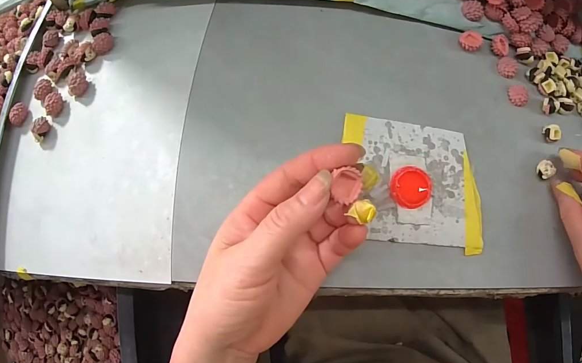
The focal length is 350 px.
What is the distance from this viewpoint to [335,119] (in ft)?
0.837

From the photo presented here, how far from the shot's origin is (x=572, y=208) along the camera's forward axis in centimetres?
20.9

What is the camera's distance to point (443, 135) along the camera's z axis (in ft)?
0.816

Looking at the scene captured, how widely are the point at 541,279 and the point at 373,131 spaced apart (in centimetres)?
18.8

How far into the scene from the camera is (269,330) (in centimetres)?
20.3

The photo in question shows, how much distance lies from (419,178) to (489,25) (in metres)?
0.166

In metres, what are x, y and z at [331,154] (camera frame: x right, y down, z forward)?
(0.021, -0.014, 0.184)

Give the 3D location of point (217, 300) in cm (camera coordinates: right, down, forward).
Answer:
(-4.2, 6.2, 18.0)

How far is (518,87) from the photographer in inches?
9.87

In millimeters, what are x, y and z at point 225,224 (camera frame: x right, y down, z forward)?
(-38, 24, 203)

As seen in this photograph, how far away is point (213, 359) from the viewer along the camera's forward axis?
192 millimetres

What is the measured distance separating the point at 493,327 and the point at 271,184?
1.106ft

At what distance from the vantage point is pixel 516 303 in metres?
0.515

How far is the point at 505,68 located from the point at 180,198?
0.927 ft

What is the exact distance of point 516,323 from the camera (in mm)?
512

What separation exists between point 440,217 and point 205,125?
187 millimetres

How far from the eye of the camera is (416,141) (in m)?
0.249
